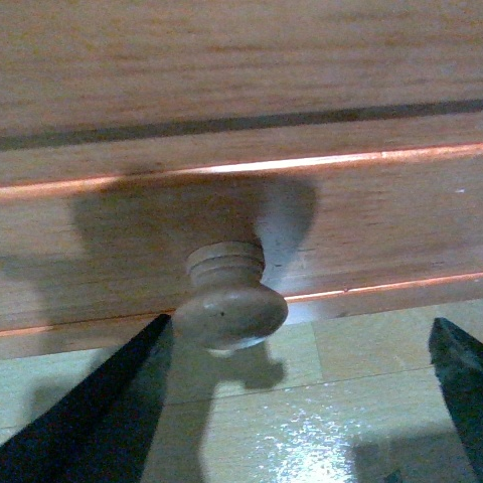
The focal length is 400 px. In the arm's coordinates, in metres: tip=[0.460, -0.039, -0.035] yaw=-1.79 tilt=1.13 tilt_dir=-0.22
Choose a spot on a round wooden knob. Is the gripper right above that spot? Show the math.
Round wooden knob: at (231, 302)
Spot straight below the gripper: (260, 470)
Error right in the picture: about -0.015 m
Error up in the picture: about -0.004 m
Picture right, in the arm's axes = (cos(yaw), sin(yaw)) = (cos(-1.79), sin(-1.79)) = (-0.217, -0.976)
Picture up, in the arm's axes = (-sin(yaw), cos(yaw)) = (0.976, -0.217)
Move = error right * picture right + error up * picture up = -0.015 * (-0.217, -0.976) + (-0.004) * (0.976, -0.217) = (-0.001, 0.016) m
Target = tip + move = (0.460, -0.039) + (-0.001, 0.016) = (0.459, -0.023) m
Distance to move = sqrt((-0.001)^2 + 0.016^2) = 0.016 m
Lined up (within 0.02 m)? 0.016 < 0.02, so yes
